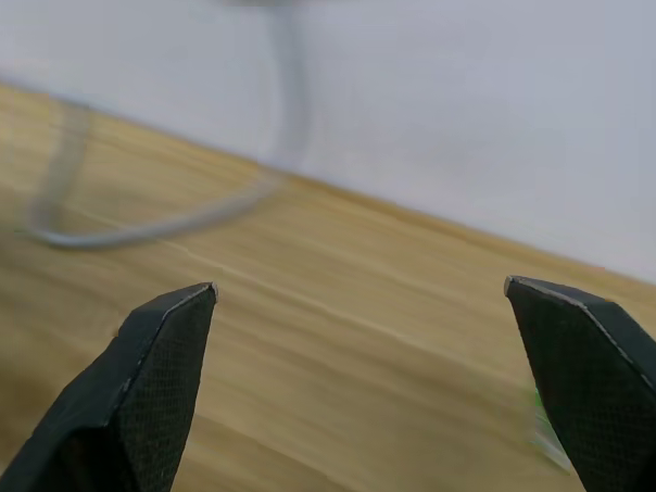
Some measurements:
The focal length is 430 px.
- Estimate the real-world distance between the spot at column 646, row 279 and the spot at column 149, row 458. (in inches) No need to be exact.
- 13 in
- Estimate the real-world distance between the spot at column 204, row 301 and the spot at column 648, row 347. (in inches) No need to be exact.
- 3 in
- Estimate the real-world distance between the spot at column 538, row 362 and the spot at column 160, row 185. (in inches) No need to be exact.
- 13 in
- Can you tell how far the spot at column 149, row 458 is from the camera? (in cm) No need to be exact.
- 6 cm
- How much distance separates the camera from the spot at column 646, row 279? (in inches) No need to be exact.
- 11 in
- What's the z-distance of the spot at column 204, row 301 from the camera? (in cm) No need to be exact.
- 9 cm
